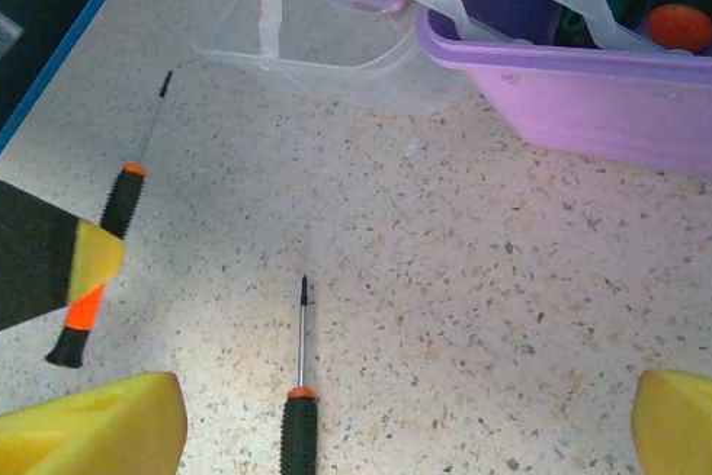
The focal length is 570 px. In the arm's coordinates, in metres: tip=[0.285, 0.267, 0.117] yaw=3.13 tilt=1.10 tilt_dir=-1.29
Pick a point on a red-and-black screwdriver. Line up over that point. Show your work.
Red-and-black screwdriver: pixel (66, 355)
Where the gripper would land: (582, 467)
Error right in the picture ≈ -0.210 m
Error up in the picture ≈ 0.053 m
Picture right, in the arm's axes = (cos(yaw), sin(yaw)) = (cos(3.13), sin(3.13)) = (-1.000, 0.012)
Picture up, in the arm's axes = (-sin(yaw), cos(yaw)) = (-0.012, -1.000)
Move = error right * picture right + error up * picture up = -0.210 * (-1.000, 0.012) + 0.053 * (-0.012, -1.000) = (0.209, -0.056) m
Target = tip + move = (0.285, 0.267) + (0.209, -0.056) = (0.494, 0.211) m
Length of the move = sqrt(0.209^2 + (-0.056)^2) = 0.216 m
Lined up already (within 0.02 m)? 0.216 >= 0.02, so no
